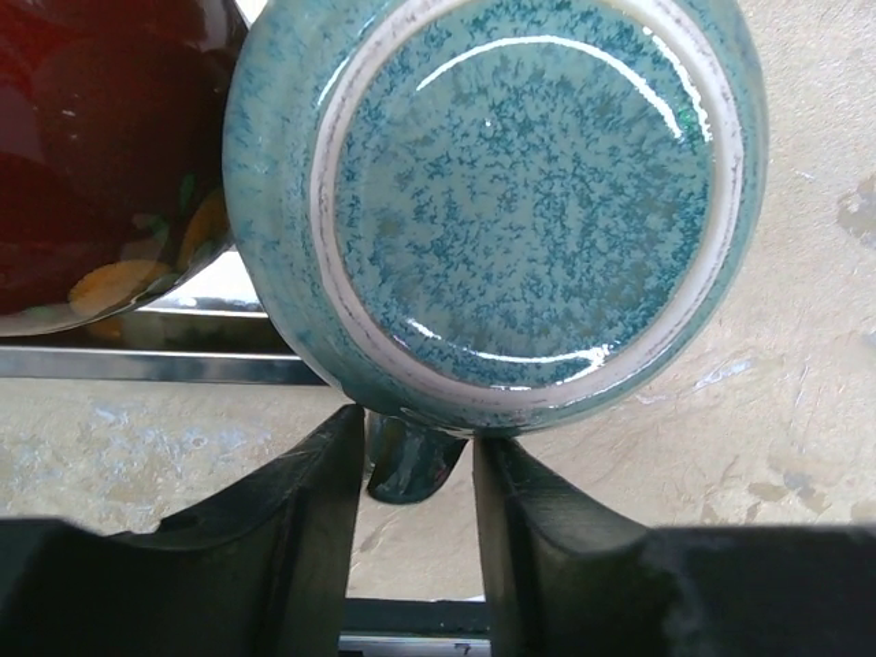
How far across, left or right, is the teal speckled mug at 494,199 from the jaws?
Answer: 15 millimetres to the right.
